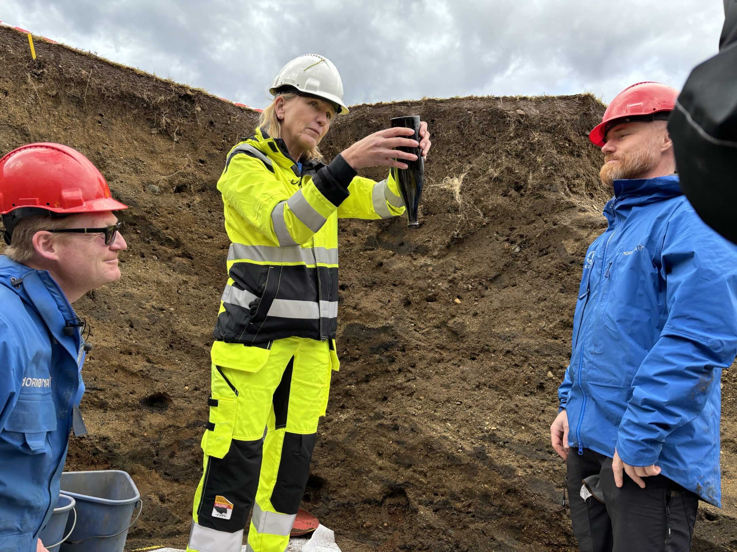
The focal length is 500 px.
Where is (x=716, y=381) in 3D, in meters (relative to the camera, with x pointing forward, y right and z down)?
(1.83, 1.28, 0.39)

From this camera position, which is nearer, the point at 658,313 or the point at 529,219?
the point at 658,313

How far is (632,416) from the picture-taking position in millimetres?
1655

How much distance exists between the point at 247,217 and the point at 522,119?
15.2ft

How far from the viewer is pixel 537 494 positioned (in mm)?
3688

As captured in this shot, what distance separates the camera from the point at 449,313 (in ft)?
17.5

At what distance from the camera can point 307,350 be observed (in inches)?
107

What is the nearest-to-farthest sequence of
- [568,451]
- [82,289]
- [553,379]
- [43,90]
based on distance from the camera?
[82,289], [568,451], [553,379], [43,90]

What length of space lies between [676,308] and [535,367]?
2999 mm

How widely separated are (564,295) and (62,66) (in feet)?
21.9

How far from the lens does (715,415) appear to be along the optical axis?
71.1 inches

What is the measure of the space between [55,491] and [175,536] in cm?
278

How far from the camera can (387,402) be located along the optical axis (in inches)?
189

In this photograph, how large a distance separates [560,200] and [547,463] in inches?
113

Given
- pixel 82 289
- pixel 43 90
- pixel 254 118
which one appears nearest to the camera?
pixel 82 289

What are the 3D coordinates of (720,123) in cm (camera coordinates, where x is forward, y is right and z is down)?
(55, 39, -17)

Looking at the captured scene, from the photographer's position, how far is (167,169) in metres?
6.74

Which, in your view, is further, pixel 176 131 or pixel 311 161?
pixel 176 131

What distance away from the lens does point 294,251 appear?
2.64 meters

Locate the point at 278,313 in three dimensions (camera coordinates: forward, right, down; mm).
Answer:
(2543, -460, 191)

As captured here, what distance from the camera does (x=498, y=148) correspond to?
6043mm

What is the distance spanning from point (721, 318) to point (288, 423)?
6.63 feet

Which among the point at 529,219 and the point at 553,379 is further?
the point at 529,219
